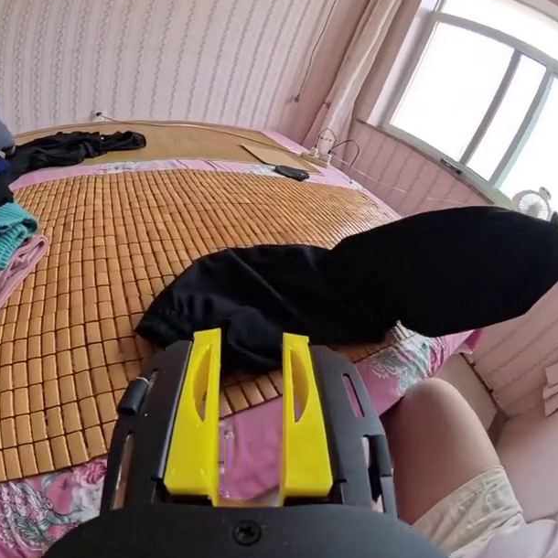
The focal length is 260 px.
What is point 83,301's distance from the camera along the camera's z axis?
37.2 cm

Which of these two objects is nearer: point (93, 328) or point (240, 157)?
point (93, 328)

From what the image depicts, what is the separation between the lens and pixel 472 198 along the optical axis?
150.1 centimetres

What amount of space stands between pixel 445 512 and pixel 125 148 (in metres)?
1.538

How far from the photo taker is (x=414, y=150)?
5.898ft

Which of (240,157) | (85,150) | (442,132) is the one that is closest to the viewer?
(85,150)

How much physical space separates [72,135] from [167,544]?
1.420 m

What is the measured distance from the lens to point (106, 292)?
39.9 cm

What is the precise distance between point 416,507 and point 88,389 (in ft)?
1.701

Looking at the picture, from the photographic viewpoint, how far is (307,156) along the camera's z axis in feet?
5.495

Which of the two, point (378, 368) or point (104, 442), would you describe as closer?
point (104, 442)

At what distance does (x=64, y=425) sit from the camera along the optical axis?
21.8 centimetres

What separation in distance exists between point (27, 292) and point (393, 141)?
242.9 cm

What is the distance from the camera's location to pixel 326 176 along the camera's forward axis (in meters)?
1.497

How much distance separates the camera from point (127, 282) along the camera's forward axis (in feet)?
1.431

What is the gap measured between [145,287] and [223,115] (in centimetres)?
204.9

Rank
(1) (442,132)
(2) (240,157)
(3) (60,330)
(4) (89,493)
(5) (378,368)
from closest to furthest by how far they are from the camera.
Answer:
(4) (89,493)
(3) (60,330)
(5) (378,368)
(2) (240,157)
(1) (442,132)

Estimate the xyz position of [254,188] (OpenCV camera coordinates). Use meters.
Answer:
(-0.088, -0.347, 0.969)

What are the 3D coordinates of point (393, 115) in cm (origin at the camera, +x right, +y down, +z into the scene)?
(105.5, -153.7, 204.6)

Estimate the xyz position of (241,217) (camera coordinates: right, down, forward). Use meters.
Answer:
(-0.107, -0.186, 0.762)

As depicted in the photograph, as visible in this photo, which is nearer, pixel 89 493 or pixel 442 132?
pixel 89 493

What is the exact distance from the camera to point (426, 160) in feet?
5.682

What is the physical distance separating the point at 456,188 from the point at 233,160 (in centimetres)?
152.4
